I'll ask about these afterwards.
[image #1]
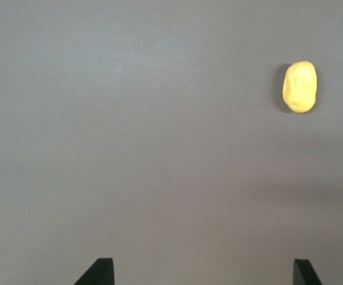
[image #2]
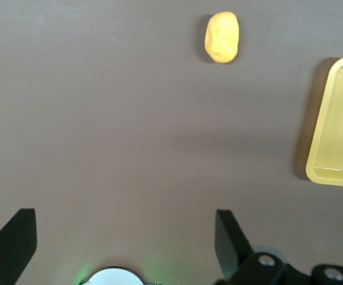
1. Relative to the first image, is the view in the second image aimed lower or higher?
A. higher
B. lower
B
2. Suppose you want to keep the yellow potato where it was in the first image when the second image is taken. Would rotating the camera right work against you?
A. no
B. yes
B
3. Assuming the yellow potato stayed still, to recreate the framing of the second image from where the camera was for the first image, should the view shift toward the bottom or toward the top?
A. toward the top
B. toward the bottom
B
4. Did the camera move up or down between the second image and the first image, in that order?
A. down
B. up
B
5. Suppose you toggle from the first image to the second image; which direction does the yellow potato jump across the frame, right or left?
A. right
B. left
B
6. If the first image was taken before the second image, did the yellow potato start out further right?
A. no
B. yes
B
